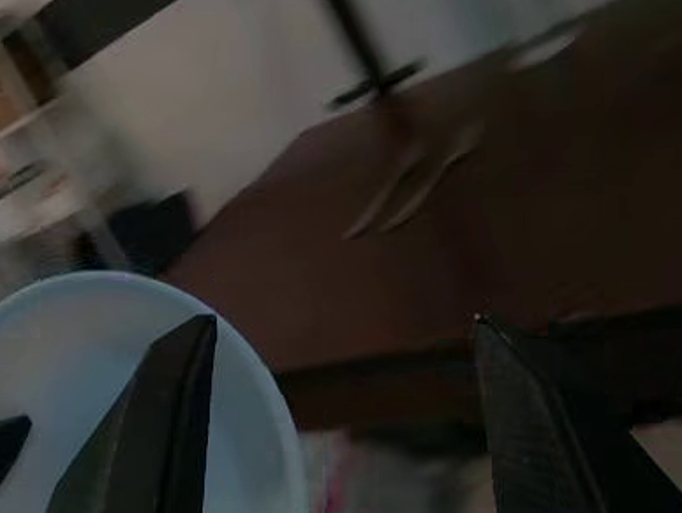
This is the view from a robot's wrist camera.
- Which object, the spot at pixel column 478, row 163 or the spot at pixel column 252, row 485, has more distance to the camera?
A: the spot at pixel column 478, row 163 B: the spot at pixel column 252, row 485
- A
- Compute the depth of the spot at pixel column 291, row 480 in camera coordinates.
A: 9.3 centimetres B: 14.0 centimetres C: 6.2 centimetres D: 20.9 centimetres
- D
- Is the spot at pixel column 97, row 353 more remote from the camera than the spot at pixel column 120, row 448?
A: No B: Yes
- B
